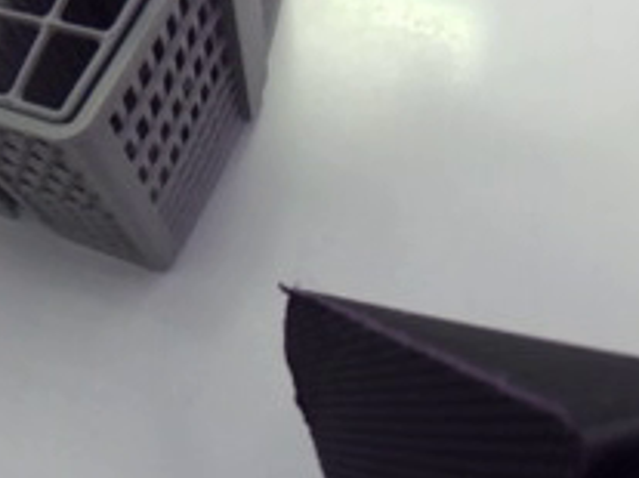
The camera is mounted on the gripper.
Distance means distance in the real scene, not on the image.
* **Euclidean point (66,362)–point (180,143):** 9 centimeters.
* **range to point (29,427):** 22 centimeters.
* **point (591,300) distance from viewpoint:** 24 centimeters.
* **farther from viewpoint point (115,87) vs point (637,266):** Point (637,266).
